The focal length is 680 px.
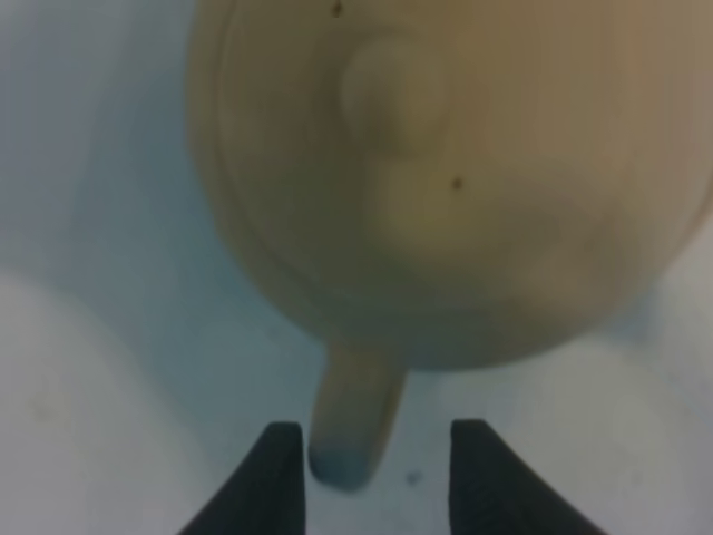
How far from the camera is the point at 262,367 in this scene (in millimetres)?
190

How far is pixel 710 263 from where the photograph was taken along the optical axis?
151 millimetres

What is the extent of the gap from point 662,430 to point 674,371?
15 millimetres

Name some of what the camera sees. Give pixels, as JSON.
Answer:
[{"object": "teapot", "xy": [469, 167]}]

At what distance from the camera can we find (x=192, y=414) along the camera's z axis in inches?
7.93

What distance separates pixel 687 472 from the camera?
0.16 meters

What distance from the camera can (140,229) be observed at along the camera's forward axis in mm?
195

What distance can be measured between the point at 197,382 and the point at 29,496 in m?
0.08

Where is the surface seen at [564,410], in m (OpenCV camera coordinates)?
(0.051, 0.036, 0.167)

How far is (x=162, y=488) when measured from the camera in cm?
21.0

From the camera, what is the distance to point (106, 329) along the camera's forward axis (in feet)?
0.68

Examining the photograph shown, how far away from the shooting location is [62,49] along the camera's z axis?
0.19m

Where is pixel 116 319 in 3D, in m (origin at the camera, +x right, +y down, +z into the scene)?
(-0.072, 0.017, 0.204)

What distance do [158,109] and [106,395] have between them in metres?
0.09

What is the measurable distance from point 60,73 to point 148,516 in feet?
0.45
